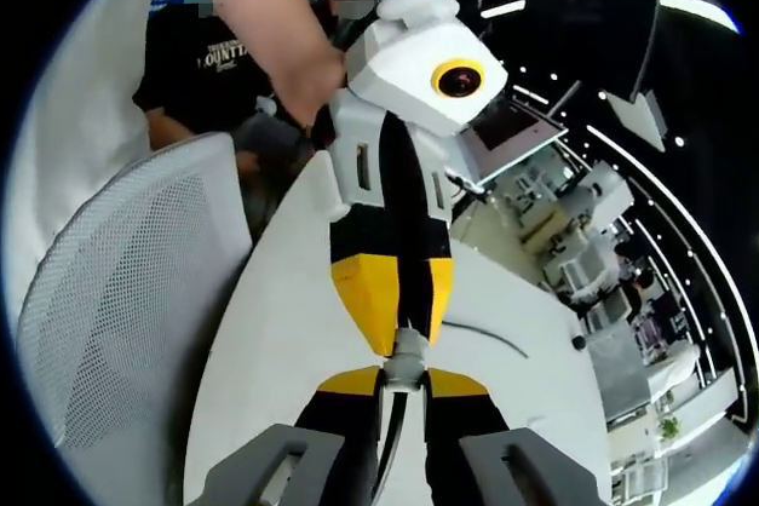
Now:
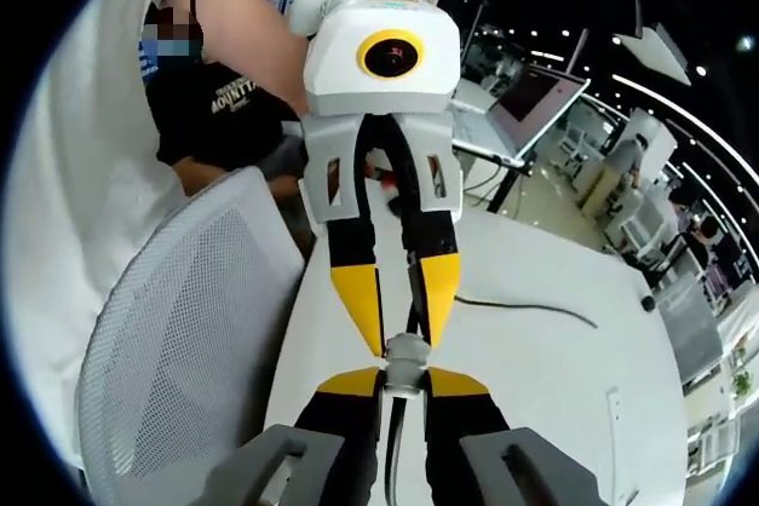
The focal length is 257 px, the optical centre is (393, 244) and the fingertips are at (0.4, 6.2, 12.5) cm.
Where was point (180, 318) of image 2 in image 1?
[121, 282]
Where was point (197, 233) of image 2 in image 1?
[155, 191]
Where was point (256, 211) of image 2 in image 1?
[218, 181]
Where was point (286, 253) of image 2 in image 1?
[237, 232]
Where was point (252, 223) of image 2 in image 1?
[212, 193]
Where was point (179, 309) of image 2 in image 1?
[122, 271]
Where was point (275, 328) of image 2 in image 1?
[212, 309]
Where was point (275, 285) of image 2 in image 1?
[221, 263]
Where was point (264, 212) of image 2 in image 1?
[226, 184]
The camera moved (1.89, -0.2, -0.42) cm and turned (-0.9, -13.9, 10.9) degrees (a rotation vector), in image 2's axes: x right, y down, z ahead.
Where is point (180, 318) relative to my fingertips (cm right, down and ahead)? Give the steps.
In image 1: (121, 282)
Lens distortion: too large to triangulate
Depth by eye ~ 16.5 cm
Right of the camera ~ -19.3 cm
Down from the camera ~ 6.8 cm
From the fingertips = (right, down, depth) - fingertips = (-19.3, 6.8, 16.5) - (0.4, 6.2, 12.5) = (-19.7, 0.6, 4.0) cm
Would closing now pinch that exact spot? no
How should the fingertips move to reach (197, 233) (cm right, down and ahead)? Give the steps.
In image 1: (155, 191)
Lens distortion: too large to triangulate
Depth by eye ~ 19.1 cm
Right of the camera ~ -18.6 cm
Down from the camera ~ -1.1 cm
From the fingertips = (right, down, depth) - fingertips = (-18.6, -1.1, 19.1) - (0.4, 6.2, 12.5) = (-19.0, -7.3, 6.6) cm
Would closing now pinch that exact spot? no
